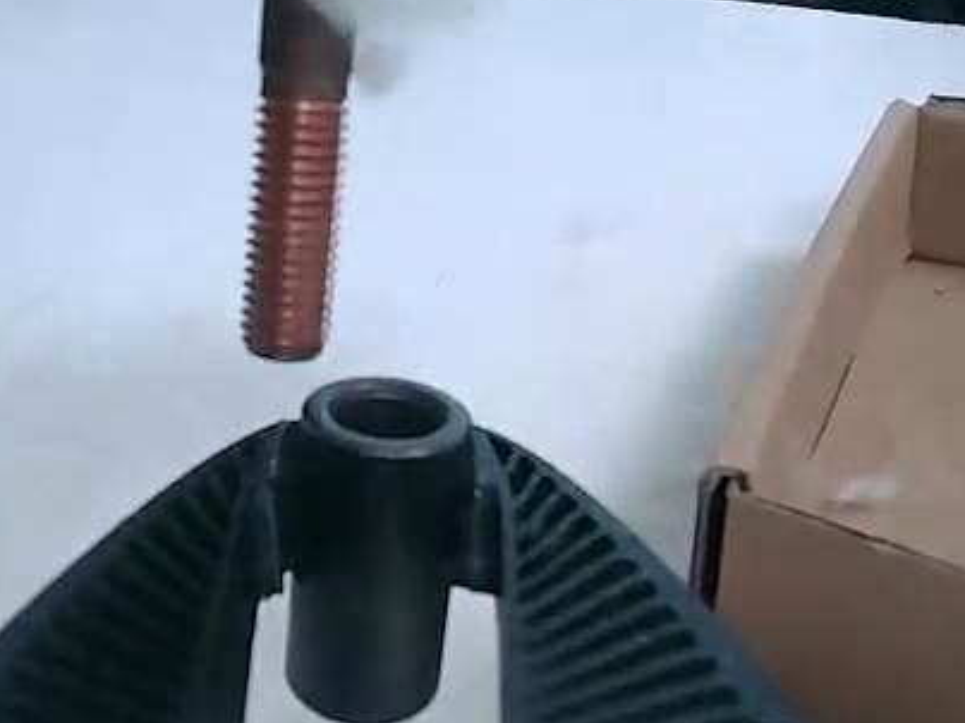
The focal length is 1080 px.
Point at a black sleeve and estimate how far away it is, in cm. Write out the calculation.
Pixel: (379, 549)
Endpoints: (379, 379), (402, 721)
Apparent span = √((402 − 379)² + (721 − 379)²) = 343 px
Physical span ≈ 3.8 cm
Distance = focal length × physical span / apparent span = 1080 × 3.8 / 343 = 12.0 cm
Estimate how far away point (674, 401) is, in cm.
24.0
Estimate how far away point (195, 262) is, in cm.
31.5
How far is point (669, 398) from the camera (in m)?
0.24
